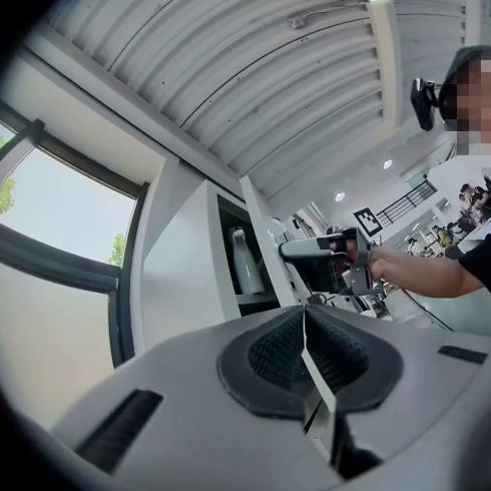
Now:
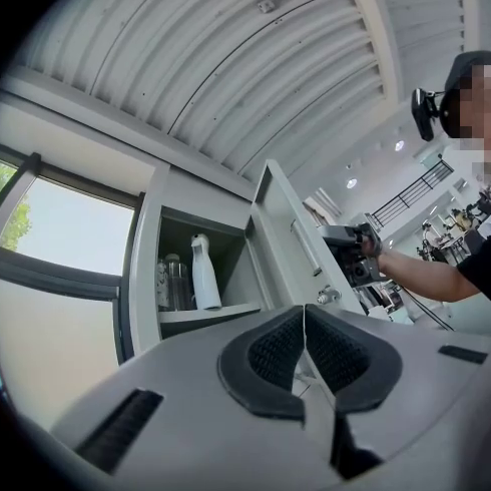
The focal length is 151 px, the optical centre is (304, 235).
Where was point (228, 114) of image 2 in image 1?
[243, 119]
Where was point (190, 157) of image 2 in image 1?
[200, 154]
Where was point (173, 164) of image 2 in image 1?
[183, 159]
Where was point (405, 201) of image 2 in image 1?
[389, 217]
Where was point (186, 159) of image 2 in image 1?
[196, 156]
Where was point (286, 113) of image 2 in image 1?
[295, 126]
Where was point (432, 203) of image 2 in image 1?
[414, 220]
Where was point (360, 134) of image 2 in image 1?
[358, 153]
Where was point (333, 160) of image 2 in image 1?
[331, 174]
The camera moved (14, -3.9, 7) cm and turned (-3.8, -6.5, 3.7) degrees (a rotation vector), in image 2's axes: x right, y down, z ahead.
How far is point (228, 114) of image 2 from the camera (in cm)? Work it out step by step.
Same point in image 1: (243, 119)
Lens distortion: too large to triangulate
Estimated depth ≈ 92.5 cm
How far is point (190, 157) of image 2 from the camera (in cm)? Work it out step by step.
Same point in image 1: (200, 154)
Lens distortion: too large to triangulate
Estimated depth ≈ 91.3 cm
